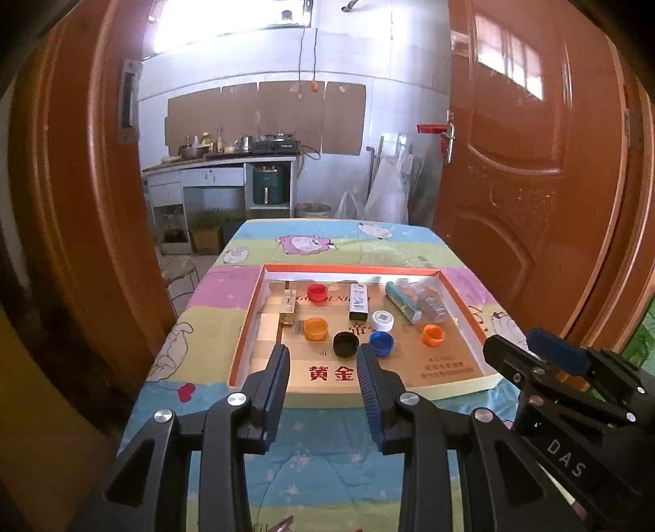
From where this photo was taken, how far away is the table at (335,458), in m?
It's 0.18 meters away.
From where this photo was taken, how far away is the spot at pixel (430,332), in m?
It's 0.31 meters away.
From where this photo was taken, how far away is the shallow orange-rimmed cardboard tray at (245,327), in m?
It's 0.28 meters away.
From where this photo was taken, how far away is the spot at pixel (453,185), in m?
It's 0.91 meters away.
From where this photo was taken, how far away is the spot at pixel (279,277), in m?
It's 0.40 meters away.
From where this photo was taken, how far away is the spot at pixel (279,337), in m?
It's 0.30 meters away.
